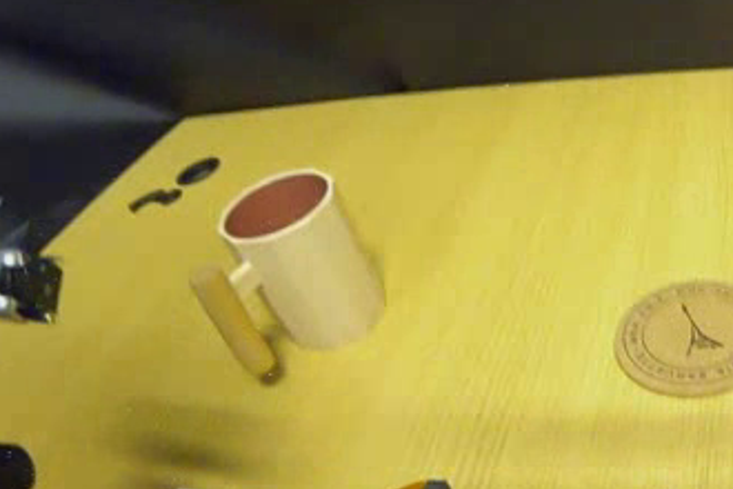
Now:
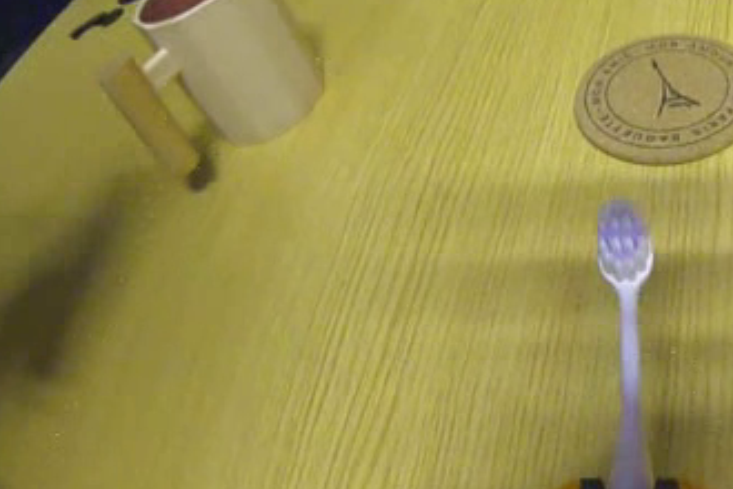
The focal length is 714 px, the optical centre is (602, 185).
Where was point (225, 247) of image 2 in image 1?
[298, 442]
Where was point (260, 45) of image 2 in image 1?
[332, 264]
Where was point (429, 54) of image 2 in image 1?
[482, 283]
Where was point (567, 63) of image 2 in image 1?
[607, 302]
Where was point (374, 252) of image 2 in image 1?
[436, 464]
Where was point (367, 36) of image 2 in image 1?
[424, 258]
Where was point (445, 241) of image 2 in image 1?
[500, 459]
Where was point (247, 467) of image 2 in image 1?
out of view
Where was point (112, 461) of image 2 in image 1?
out of view
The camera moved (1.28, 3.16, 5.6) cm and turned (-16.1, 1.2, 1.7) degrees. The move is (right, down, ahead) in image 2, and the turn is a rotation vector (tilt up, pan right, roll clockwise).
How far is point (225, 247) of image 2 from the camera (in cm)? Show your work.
In image 1: (298, 442)
Lens distortion: too large to triangulate
Estimated depth ≈ 32.1 cm
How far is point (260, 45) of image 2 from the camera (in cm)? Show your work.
In image 1: (332, 264)
Lens distortion: too large to triangulate
Estimated depth ≈ 33.5 cm
